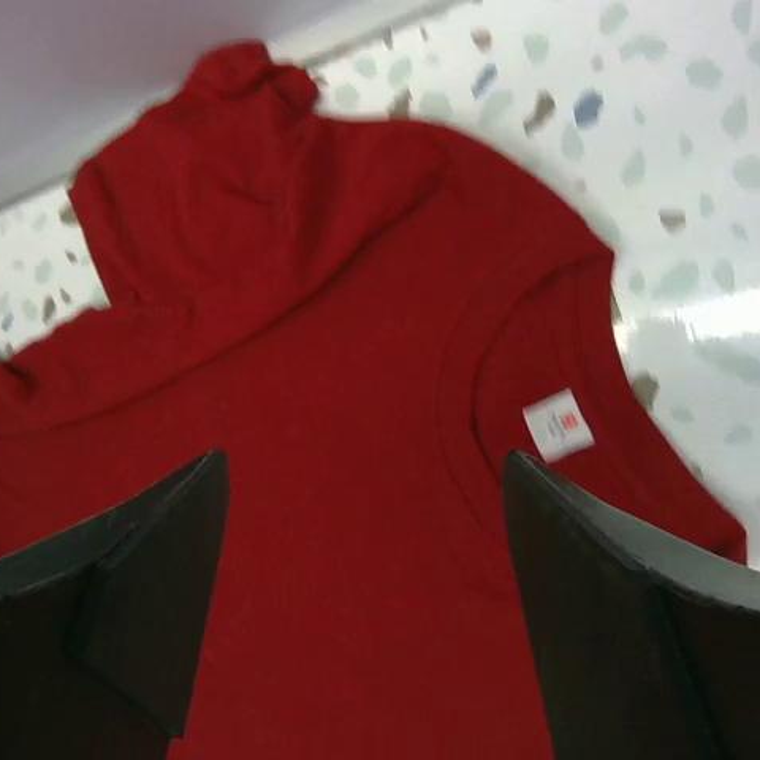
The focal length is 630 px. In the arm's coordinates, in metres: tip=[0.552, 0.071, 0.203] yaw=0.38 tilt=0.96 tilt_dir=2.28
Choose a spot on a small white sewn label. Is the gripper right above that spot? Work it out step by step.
Small white sewn label: at (554, 420)
Where the gripper would land: (517, 429)
Offset right in the picture ≈ 0.018 m
Offset up in the picture ≈ 0.005 m
Picture right, in the arm's axes = (cos(yaw), sin(yaw)) = (cos(0.38), sin(0.38)) = (0.929, 0.371)
Picture up, in the arm's axes = (-sin(yaw), cos(yaw)) = (-0.371, 0.929)
Move = offset right × picture right + offset up × picture up = 0.018 × (0.929, 0.371) + 0.005 × (-0.371, 0.929) = (0.015, 0.011) m
Goal = tip + move = (0.552, 0.071) + (0.015, 0.011) = (0.567, 0.082) m
Distance to move = √(0.015² + 0.011²) = 0.019 m
Lined up (within 0.02 m)? 0.019 < 0.02, so yes
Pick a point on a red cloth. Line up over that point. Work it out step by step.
Red cloth: at (347, 300)
Where the gripper would land: (517, 429)
Offset right in the picture ≈ -0.092 m
Offset up in the picture ≈ 0.069 m
Picture right, in the arm's axes = (cos(yaw), sin(yaw)) = (cos(0.38), sin(0.38)) = (0.929, 0.371)
Picture up, in the arm's axes = (-sin(yaw), cos(yaw)) = (-0.371, 0.929)
Move = offset right × picture right + offset up × picture up = -0.092 × (0.929, 0.371) + 0.069 × (-0.371, 0.929) = (-0.111, 0.030) m
Goal = tip + move = (0.552, 0.071) + (-0.111, 0.030) = (0.441, 0.101) m
Distance to move = √((-0.111)² + 0.030²) = 0.115 m
Lined up before the move (within 0.02 m)? 0.115 ≥ 0.02, so no
